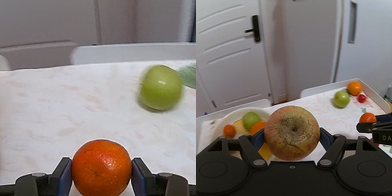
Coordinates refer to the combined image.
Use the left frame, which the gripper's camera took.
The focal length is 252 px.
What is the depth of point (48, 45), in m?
1.372
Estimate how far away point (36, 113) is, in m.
0.315
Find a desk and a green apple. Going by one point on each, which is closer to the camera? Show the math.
Desk: pixel (63, 113), depth ≈ 31.3 cm
Green apple: pixel (161, 88), depth ≈ 27.7 cm
Depths: 27.7 < 31.3
Answer: green apple
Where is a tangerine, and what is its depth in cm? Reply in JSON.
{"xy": [101, 170], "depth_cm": 12.4}
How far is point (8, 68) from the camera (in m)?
0.369
